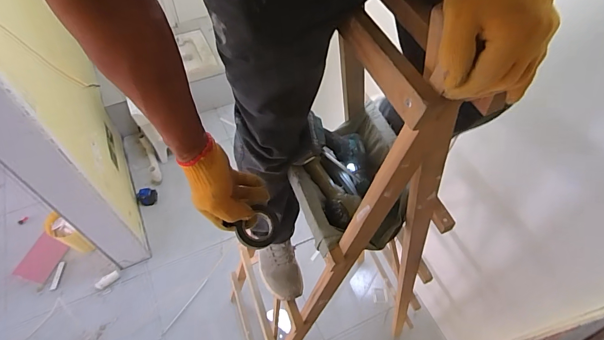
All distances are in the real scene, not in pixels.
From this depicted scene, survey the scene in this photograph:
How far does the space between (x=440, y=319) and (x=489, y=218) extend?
0.654 metres

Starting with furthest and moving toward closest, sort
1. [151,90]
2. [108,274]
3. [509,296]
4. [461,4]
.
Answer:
[108,274], [509,296], [151,90], [461,4]

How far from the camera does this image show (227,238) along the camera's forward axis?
192.3 centimetres

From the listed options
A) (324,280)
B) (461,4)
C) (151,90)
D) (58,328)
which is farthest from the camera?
(58,328)

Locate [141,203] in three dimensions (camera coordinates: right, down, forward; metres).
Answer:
(-0.909, 0.192, 1.994)

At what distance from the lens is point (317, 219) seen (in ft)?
2.299

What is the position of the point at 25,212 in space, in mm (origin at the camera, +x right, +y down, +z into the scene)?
(-1462, 225, 1838)

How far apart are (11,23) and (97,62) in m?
0.944

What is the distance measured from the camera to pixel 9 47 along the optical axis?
0.991m

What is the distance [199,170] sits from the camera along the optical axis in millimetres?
471

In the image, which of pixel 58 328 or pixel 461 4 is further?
pixel 58 328

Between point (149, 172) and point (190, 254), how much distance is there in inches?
24.06

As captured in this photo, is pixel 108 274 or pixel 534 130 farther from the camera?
pixel 108 274

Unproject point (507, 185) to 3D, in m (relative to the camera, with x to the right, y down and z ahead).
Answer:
(0.626, 0.048, 1.114)

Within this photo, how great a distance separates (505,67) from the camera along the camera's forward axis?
1.107ft

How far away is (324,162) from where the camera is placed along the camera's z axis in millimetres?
838

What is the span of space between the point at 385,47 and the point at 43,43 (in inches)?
46.24

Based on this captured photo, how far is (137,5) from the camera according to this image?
0.351 m

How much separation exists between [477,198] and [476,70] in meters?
1.001

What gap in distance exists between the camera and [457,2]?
1.092ft

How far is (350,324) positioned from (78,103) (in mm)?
1629

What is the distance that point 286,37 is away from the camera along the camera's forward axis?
492mm

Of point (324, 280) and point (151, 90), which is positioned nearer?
point (151, 90)
